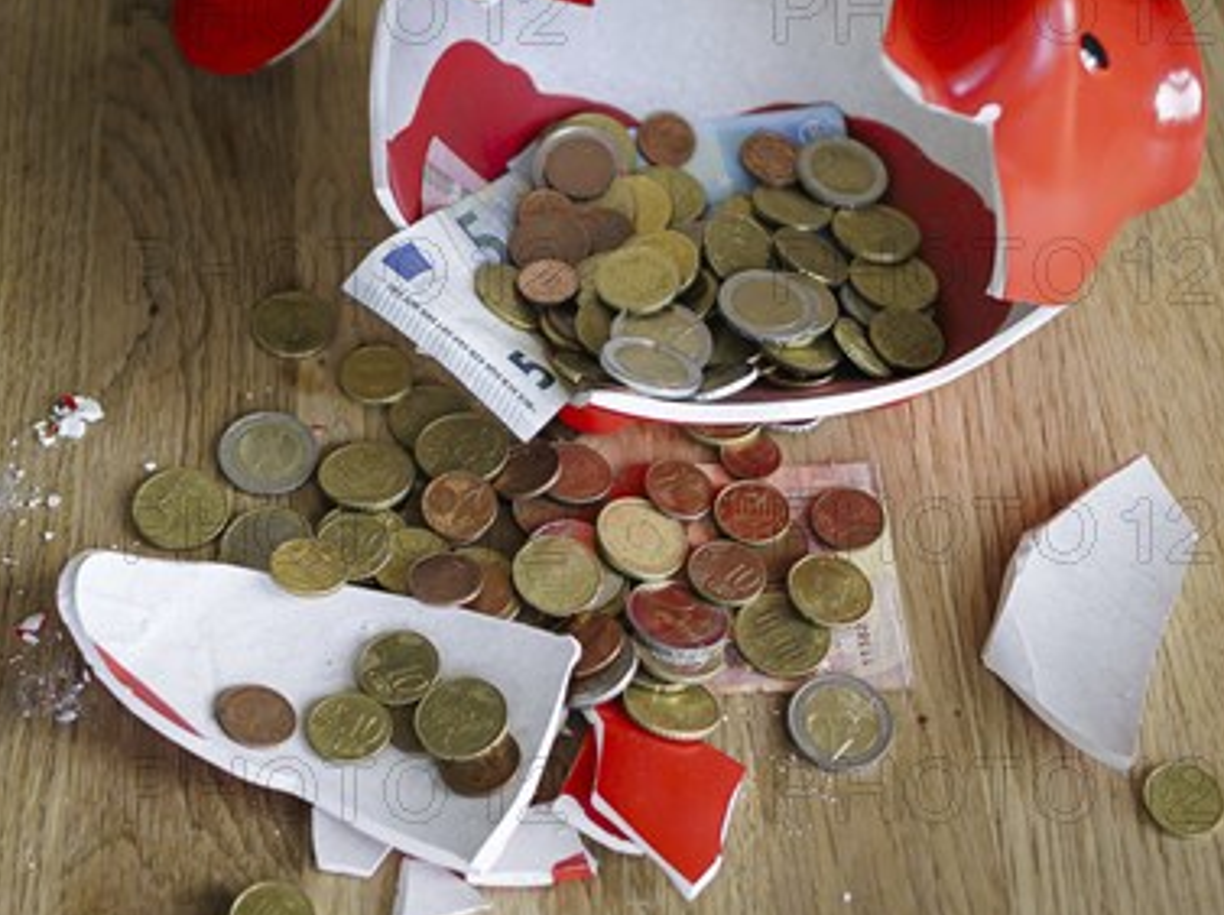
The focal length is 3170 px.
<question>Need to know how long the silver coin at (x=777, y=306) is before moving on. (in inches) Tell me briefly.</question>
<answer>Around 1.1 inches, longest side.</answer>
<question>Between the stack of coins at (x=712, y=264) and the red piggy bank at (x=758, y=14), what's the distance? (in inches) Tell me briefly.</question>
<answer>Estimated: 2.7 inches.</answer>
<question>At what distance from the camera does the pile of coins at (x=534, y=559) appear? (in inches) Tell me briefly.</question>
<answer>About 29.0 inches.</answer>
